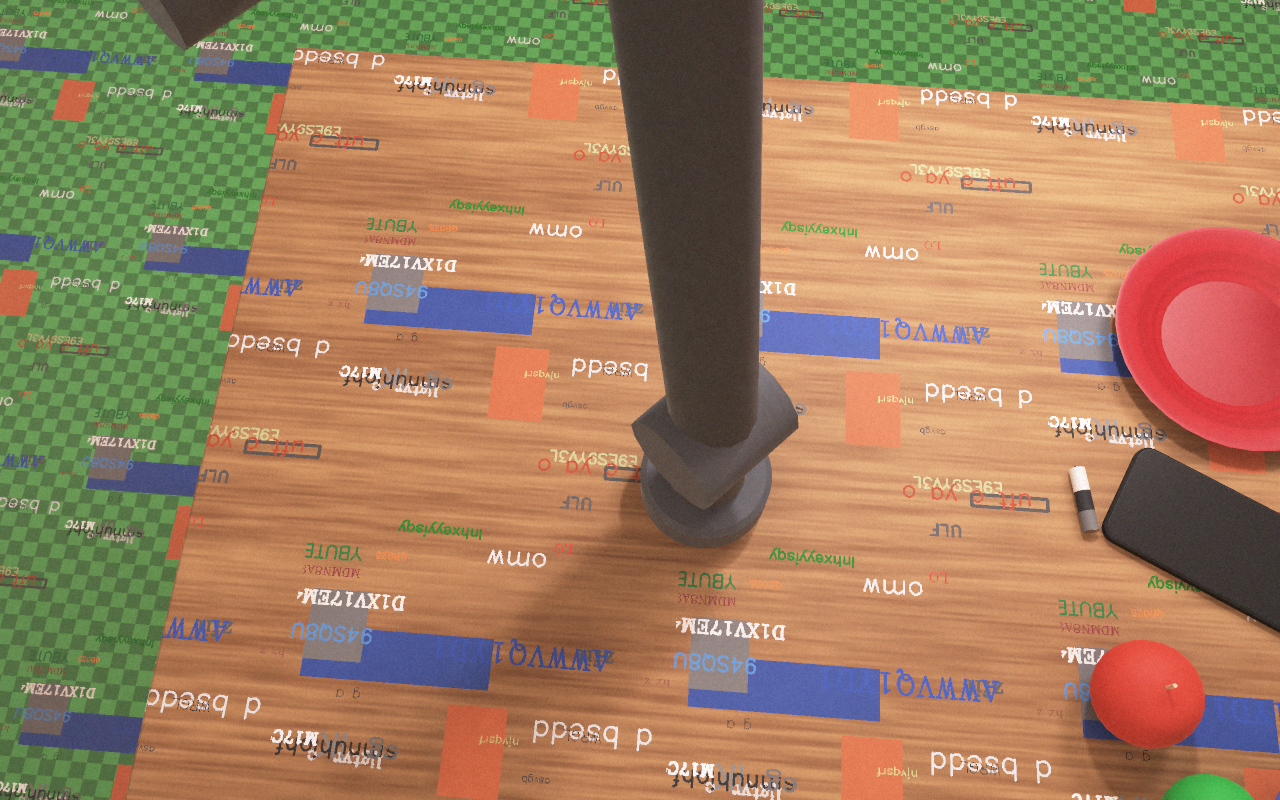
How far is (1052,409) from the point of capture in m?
0.783

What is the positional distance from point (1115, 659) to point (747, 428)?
0.277 metres

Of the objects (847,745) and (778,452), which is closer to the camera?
(847,745)

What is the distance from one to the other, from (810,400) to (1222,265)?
12.52 inches

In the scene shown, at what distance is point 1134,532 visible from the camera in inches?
29.25

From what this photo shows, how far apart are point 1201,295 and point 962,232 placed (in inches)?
6.84

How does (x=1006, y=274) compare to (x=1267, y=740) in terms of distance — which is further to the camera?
(x=1006, y=274)

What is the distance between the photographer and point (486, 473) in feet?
2.516

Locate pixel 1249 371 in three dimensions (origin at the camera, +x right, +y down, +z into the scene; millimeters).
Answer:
(426, -20, 789)

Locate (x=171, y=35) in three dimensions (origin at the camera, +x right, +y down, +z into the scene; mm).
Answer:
(-205, -160, 493)

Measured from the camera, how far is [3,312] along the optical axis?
5.237 feet

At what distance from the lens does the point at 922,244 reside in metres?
0.830

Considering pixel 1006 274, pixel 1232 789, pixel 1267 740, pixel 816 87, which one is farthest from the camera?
pixel 816 87

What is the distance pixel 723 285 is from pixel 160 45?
1.594 meters

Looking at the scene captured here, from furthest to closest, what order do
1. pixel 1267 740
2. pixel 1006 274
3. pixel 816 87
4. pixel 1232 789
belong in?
pixel 816 87 → pixel 1006 274 → pixel 1267 740 → pixel 1232 789

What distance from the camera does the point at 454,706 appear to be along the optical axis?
711 millimetres

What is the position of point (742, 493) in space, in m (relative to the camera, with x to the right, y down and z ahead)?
(0.066, 0.060, 0.725)

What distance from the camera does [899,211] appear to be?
840 mm

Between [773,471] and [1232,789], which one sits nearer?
[1232,789]

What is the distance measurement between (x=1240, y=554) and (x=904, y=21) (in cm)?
125.2

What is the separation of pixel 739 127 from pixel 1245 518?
0.540 m

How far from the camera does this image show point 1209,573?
0.733 meters

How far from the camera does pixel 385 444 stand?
774mm
